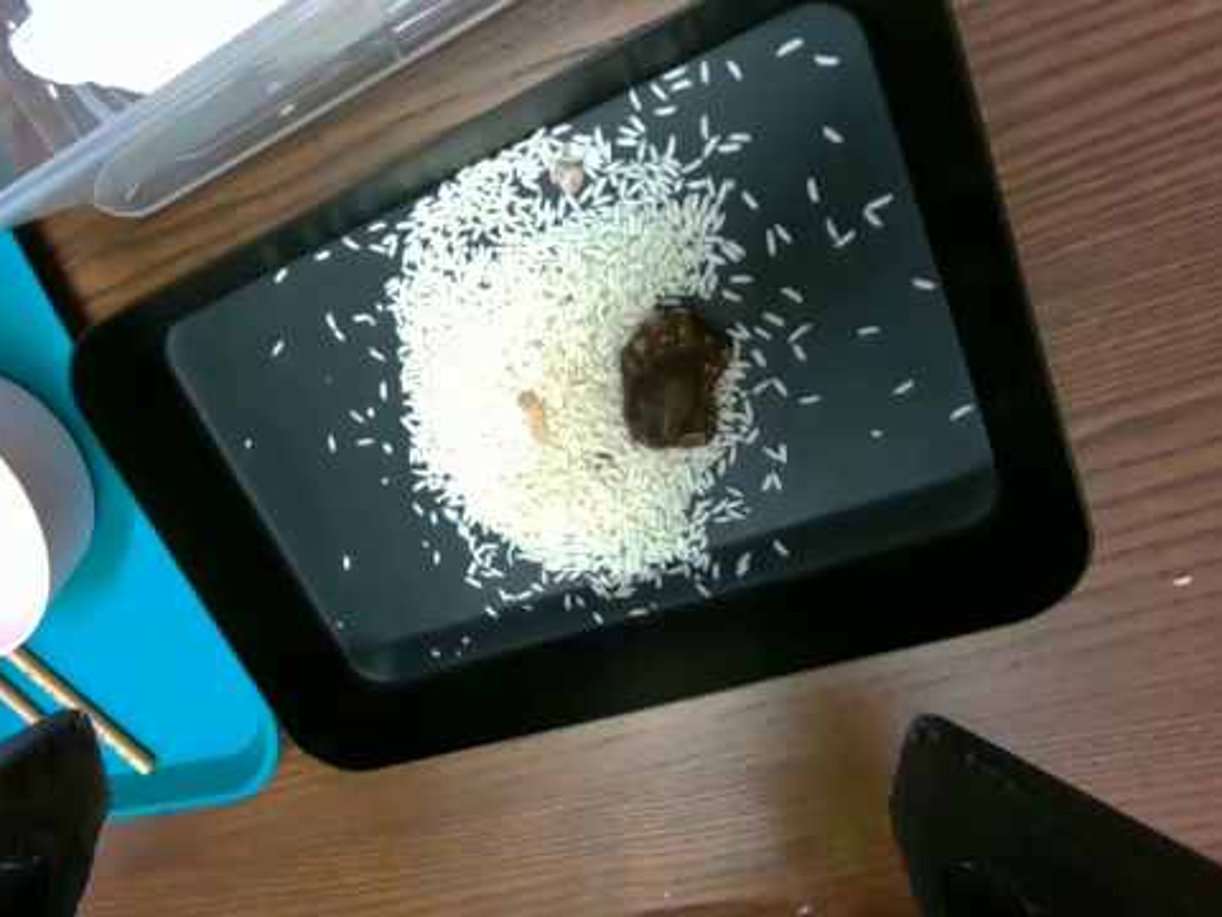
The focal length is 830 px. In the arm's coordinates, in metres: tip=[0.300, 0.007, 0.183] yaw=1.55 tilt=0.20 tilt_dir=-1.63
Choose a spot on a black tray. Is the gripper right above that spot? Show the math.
Black tray: pixel (922, 520)
Where the gripper would land: (612, 330)
Error right in the image ≈ 0.103 m
Error up in the image ≈ -0.059 m
Image right, in the arm's axes = (cos(yaw), sin(yaw)) = (cos(1.55), sin(1.55)) = (0.021, 1.000)
Image up, in the arm's axes = (-sin(yaw), cos(yaw)) = (-1.000, 0.021)
Move = error right × image right + error up × image up = 0.103 × (0.021, 1.000) + (-0.059) × (-1.000, 0.021) = (0.061, 0.102) m
New position = tip + move = (0.300, 0.007) + (0.061, 0.102) = (0.361, 0.109) m
Length of the move = √(0.061² + 0.102²) = 0.119 m
Lined up (within 0.02 m)? 0.119 ≥ 0.02, so no
